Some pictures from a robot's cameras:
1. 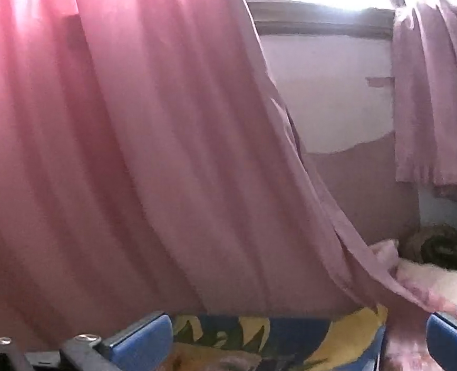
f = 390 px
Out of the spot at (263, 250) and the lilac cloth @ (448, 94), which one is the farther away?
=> lilac cloth @ (448, 94)
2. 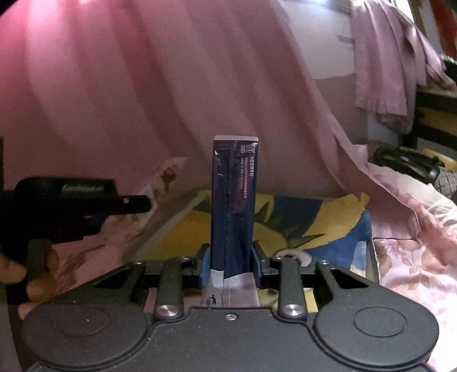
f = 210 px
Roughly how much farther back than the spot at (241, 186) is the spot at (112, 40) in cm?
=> 18.6
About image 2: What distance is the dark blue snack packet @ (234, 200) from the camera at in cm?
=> 12.4
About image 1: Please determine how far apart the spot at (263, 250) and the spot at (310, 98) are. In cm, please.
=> 33.0
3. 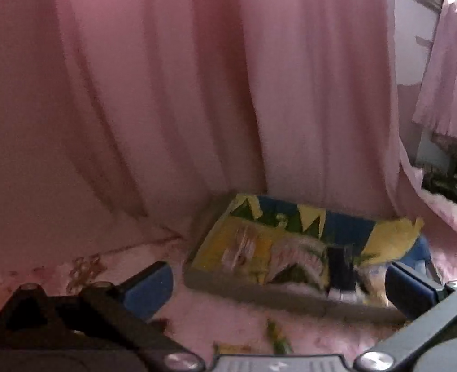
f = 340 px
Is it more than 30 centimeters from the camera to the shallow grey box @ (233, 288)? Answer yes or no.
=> Yes
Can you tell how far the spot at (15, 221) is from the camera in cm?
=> 42.1
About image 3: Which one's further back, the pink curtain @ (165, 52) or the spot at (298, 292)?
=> pink curtain @ (165, 52)
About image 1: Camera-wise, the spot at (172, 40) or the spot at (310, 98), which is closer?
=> spot at (172, 40)
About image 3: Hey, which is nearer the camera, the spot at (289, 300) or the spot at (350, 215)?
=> spot at (289, 300)
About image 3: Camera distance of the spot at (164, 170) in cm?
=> 52.8
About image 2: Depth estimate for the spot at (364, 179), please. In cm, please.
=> 32.4
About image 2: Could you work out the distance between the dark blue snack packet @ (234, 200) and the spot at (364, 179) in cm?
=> 31.0
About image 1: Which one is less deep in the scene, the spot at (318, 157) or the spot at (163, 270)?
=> spot at (163, 270)
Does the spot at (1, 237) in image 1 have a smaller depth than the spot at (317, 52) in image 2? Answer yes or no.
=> No
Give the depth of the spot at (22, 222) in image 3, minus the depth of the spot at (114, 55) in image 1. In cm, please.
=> -13.5
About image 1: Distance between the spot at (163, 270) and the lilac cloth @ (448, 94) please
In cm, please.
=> 65.5
